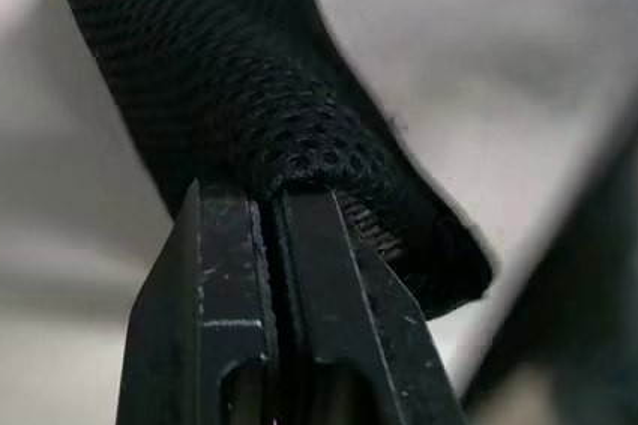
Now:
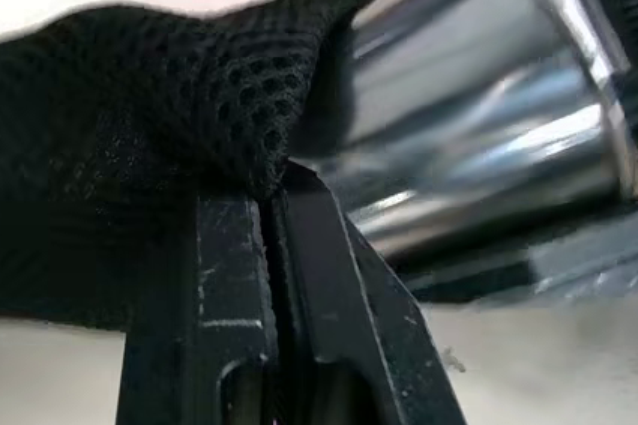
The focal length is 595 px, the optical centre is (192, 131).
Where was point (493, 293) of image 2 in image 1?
moved
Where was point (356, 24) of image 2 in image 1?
moved
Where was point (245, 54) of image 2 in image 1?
on the gripper
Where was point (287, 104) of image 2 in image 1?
on the gripper
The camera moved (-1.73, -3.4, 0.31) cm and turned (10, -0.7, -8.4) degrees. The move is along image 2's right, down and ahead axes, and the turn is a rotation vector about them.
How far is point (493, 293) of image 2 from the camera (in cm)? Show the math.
Match in image 1: it moved, so can't triangulate
Depth ≈ 10.5 cm
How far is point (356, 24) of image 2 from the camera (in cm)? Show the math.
Match in image 1: it moved, so can't triangulate
Depth ≈ 11.0 cm
